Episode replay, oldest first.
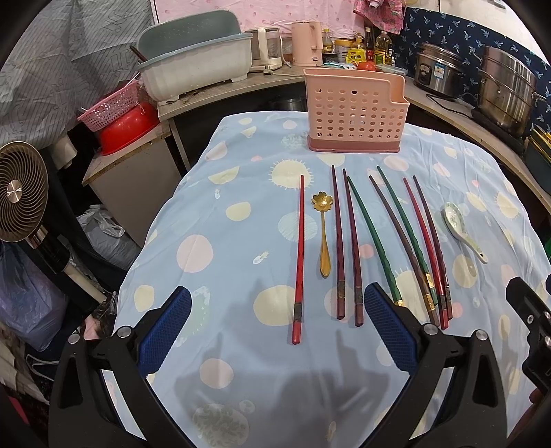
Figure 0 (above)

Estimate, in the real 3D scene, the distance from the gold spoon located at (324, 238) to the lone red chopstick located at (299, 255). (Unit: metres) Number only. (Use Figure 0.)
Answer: 0.04
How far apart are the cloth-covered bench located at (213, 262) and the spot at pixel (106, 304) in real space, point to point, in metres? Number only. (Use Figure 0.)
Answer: 0.55
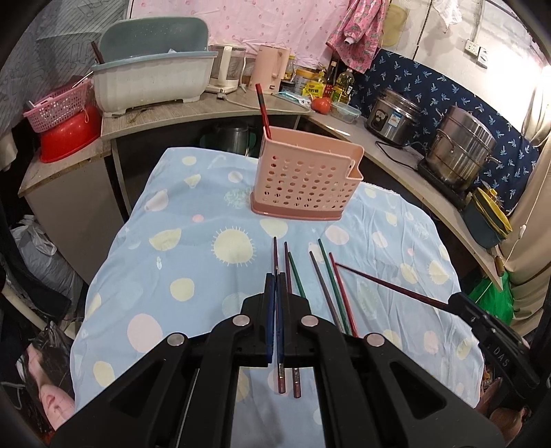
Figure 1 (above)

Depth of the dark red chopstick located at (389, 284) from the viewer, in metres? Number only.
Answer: 0.33
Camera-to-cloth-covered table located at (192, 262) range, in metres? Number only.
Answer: 0.28
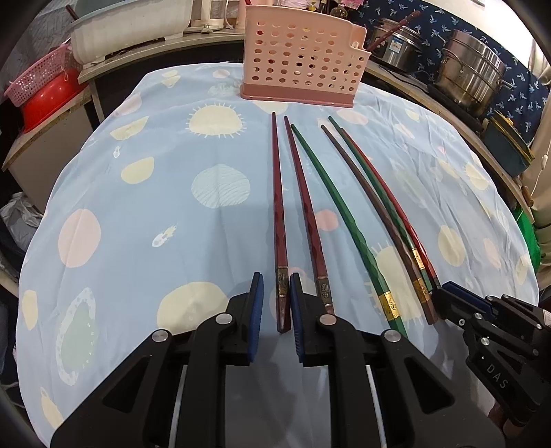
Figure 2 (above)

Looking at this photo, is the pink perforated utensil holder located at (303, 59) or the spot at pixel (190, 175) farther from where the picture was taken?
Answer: pink perforated utensil holder located at (303, 59)
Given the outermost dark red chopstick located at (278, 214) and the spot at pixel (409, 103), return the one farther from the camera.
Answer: spot at pixel (409, 103)
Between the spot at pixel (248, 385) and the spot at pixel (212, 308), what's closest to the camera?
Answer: spot at pixel (248, 385)
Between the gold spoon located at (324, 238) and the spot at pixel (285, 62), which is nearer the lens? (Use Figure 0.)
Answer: gold spoon located at (324, 238)
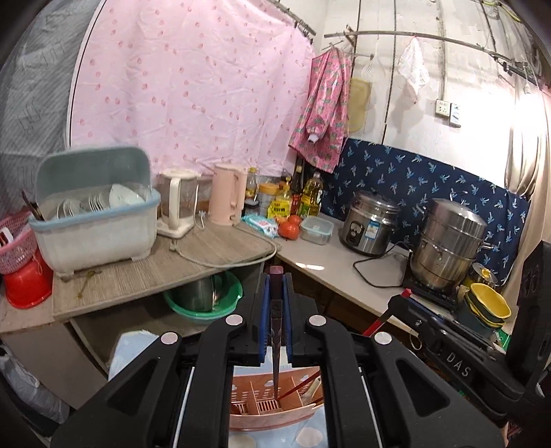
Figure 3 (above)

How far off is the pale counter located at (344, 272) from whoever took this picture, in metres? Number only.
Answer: 0.76
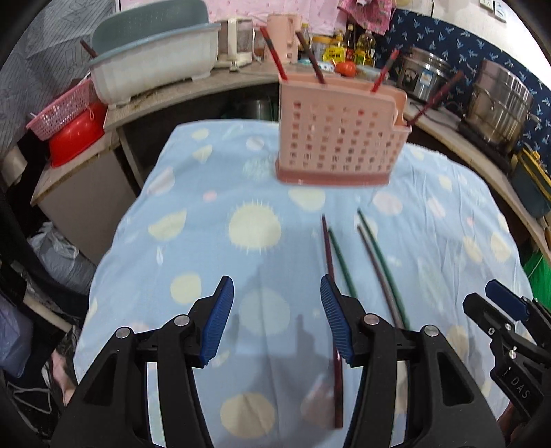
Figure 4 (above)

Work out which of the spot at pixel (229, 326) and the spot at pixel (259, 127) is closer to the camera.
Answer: spot at pixel (229, 326)
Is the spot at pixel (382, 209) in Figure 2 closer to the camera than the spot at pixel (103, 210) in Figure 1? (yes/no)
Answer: yes
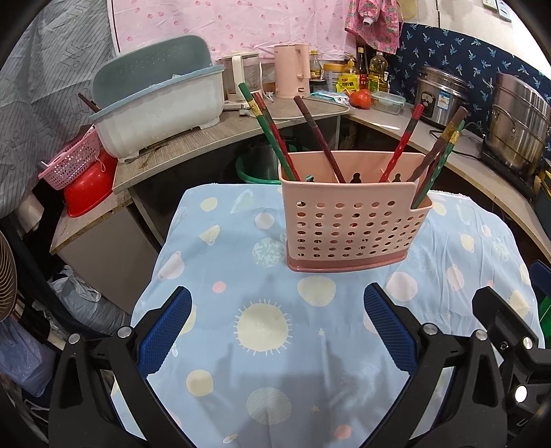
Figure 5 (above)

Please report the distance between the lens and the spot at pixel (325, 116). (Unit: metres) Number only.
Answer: 0.61
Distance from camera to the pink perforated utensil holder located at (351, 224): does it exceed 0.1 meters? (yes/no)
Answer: yes
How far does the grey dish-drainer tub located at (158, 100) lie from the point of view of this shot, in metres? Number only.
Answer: 0.41
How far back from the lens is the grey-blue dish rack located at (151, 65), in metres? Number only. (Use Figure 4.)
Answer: 0.37
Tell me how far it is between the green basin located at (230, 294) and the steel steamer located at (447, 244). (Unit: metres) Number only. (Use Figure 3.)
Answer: 0.88
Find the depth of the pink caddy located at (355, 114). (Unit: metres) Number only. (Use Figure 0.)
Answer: 0.31
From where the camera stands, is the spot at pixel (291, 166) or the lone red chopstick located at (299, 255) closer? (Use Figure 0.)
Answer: lone red chopstick located at (299, 255)
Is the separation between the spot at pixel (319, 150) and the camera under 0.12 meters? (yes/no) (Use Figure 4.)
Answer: no
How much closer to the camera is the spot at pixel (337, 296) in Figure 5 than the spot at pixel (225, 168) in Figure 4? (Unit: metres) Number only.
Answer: 0.06
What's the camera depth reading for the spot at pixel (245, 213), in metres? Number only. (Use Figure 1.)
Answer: 0.38
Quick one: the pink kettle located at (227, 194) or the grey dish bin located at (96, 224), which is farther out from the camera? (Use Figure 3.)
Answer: pink kettle
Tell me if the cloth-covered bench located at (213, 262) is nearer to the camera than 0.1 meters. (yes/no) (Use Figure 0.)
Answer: no
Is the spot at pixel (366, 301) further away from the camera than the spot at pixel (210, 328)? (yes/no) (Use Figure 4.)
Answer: yes
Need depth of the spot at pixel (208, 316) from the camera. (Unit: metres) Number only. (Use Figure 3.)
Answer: 0.69
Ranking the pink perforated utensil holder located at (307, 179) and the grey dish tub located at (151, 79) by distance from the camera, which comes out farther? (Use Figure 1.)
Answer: grey dish tub
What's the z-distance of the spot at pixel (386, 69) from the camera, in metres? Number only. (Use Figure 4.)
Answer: 0.20
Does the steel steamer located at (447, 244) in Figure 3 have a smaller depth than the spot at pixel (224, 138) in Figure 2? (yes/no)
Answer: no
